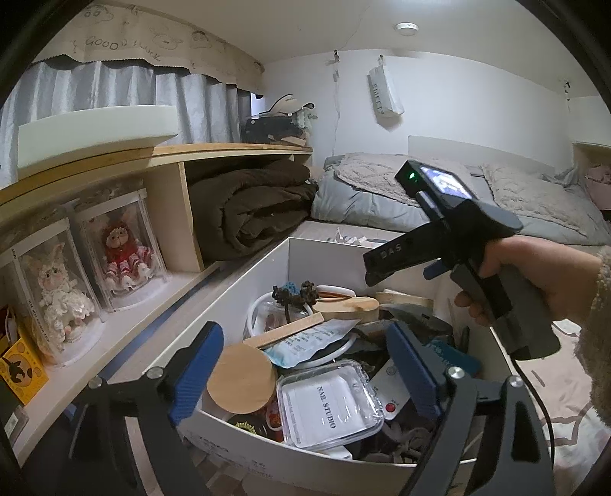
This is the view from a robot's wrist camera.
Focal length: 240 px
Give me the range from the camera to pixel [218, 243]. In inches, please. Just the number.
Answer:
18.3
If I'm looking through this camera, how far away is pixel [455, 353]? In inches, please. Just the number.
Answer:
6.7
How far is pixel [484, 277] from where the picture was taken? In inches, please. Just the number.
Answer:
5.5
